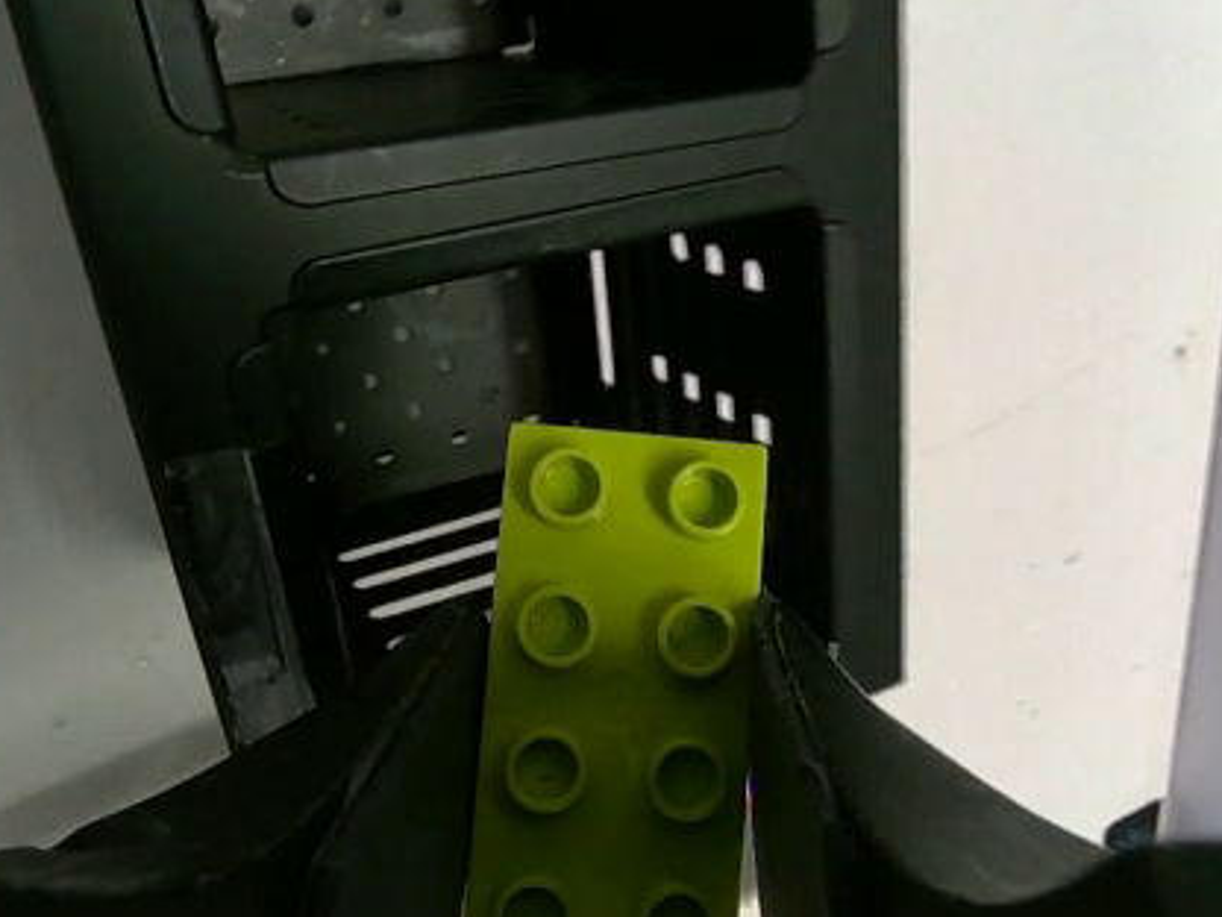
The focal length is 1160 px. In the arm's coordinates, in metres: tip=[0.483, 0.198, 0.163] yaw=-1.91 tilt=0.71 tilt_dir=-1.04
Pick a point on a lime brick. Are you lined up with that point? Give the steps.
Lime brick: pixel (627, 580)
Going straight down, the gripper lands at: (616, 606)
Gap right in the picture ≈ -0.005 m
Gap up in the picture ≈ 0.010 m
Picture right, in the arm's axes = (cos(yaw), sin(yaw)) = (cos(-1.91), sin(-1.91)) = (-0.333, -0.943)
Picture up, in the arm's axes = (-sin(yaw), cos(yaw)) = (0.943, -0.333)
Move = gap right * picture right + gap up * picture up = -0.005 * (-0.333, -0.943) + 0.010 * (0.943, -0.333) = (0.011, 0.001) m
Target = tip + move = (0.483, 0.198) + (0.011, 0.001) = (0.494, 0.199) m
Length of the move = sqrt(0.011^2 + 0.001^2) = 0.011 m
Lined up (within 0.02 m)? 0.011 < 0.02, so yes
